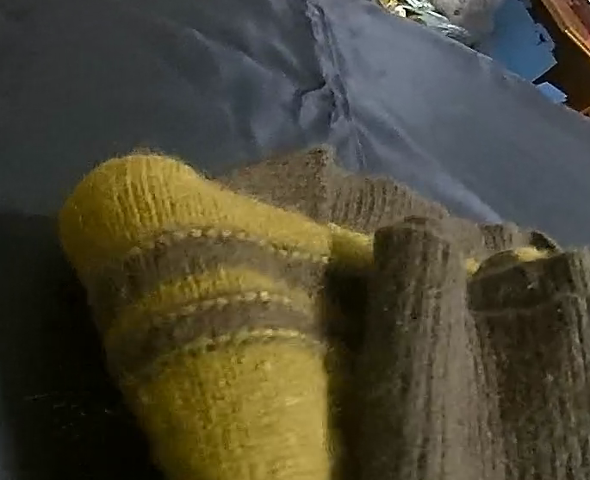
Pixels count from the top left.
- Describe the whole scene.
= A knit garment in mustard yellow and grey-brown, with stripes on its left part, is bunched up on a wrinkled dark bluish-grey cloth. In the top right corner, past the cloth, there are some cluttered items, including something blue and a brownish-orange surface. The lighting is dim, especially on the left side.
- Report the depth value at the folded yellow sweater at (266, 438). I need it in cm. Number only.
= 8.8
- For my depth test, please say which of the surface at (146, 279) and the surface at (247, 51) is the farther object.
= surface at (247, 51)
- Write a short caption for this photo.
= A yellow and grey-brown striped knit garment lies bunched on dark bluish-grey fabric.
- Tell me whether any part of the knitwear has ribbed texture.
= Yes, the grey-brown parts on the right have a ribbed texture.
